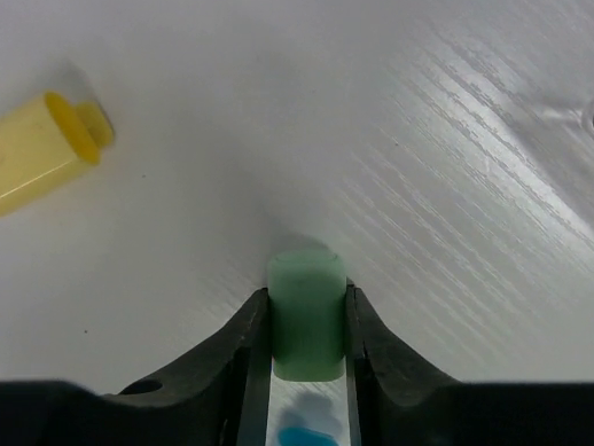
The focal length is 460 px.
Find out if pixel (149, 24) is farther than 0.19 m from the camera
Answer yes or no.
no
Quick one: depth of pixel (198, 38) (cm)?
Estimated at 13.5 cm.
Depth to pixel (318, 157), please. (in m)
I'd estimate 0.140 m.
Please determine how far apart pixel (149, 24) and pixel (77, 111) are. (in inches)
About 1.3 in, straight-line.
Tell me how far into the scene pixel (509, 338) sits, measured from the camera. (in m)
0.148 m or so.
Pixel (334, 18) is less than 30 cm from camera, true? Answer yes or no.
yes
